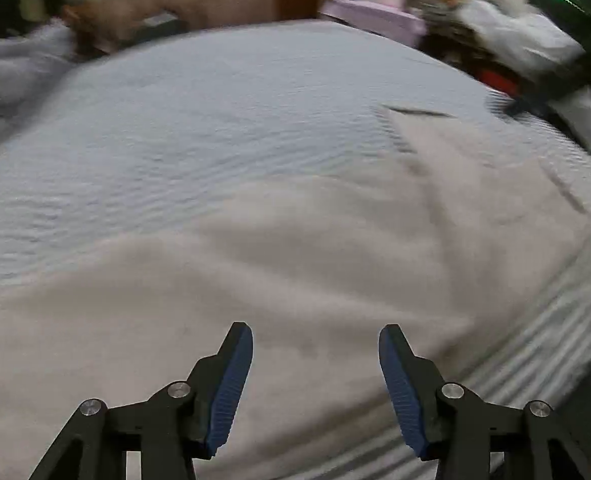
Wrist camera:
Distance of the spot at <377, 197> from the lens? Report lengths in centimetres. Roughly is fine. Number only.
35
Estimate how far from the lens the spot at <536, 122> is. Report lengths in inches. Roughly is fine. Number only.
23
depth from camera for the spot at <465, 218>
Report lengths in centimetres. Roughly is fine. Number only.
33
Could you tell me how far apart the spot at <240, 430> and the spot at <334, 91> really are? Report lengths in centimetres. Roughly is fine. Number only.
59
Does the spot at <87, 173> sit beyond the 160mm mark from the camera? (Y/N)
Y.
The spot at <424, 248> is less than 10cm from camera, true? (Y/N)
N.
